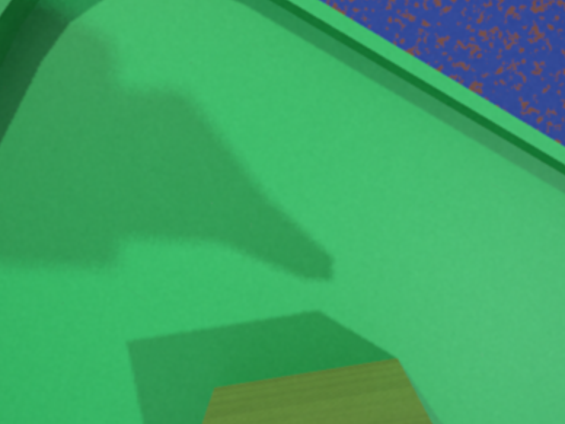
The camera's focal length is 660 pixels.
the tray @ 262,236 distance to camera = 166 mm.
pixel 520,242 depth (from camera) = 165 mm.
estimated depth of pixel 529,67 = 164 mm.
3D distance between pixel 520,242 and the tray @ 262,236 = 65 mm.
pixel 520,268 depth estimate = 165 mm.
pixel 34,248 depth value = 167 mm.
Euclidean distance pixel 8,198 to pixel 529,67 = 132 mm.
